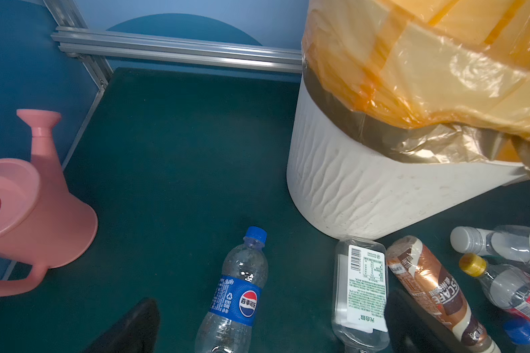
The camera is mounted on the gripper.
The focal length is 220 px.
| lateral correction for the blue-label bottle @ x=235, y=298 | left |
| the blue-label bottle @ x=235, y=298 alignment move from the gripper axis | left: 3.5 cm, then down: 15.1 cm |
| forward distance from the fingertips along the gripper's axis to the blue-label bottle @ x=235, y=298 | 11.6 cm |
